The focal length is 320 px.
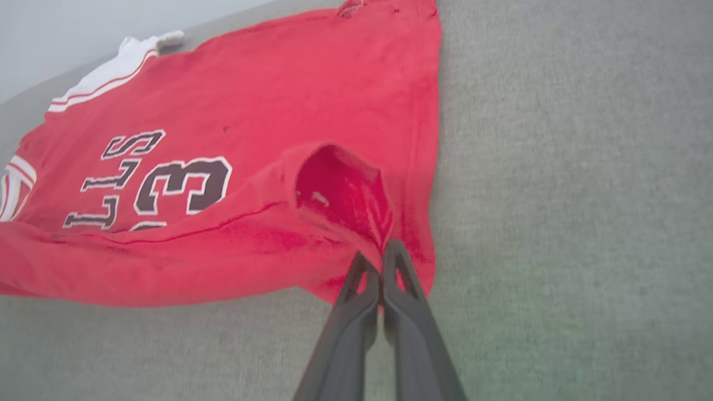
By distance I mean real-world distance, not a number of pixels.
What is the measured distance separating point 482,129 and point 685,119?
102 millimetres

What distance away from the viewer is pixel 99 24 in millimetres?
600

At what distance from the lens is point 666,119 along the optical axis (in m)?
0.16

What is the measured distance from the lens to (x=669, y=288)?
129mm

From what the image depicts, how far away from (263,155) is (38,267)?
0.522ft

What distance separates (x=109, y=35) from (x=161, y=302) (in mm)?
663

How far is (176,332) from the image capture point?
0.21 meters

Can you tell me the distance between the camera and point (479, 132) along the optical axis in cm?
18.8

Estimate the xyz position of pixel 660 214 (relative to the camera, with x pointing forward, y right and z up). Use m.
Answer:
(0.141, 0.141, -0.007)

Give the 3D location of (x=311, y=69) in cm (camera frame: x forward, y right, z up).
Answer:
(24.2, -3.3, 9.7)

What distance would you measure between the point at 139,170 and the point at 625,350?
1.040ft

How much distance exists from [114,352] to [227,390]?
0.307ft

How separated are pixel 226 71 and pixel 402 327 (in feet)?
0.89

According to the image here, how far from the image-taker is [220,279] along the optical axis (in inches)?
7.09

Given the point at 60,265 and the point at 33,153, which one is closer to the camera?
the point at 60,265

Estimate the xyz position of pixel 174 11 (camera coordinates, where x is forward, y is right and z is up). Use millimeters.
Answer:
(565, -314, 328)

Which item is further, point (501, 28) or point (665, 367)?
point (501, 28)

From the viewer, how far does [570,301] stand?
0.459ft

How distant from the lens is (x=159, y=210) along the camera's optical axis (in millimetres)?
229

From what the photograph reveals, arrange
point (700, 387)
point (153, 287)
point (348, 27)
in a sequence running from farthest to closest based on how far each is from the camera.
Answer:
point (348, 27)
point (153, 287)
point (700, 387)

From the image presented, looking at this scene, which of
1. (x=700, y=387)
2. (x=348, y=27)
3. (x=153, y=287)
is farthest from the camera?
(x=348, y=27)

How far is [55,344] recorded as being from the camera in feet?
0.79
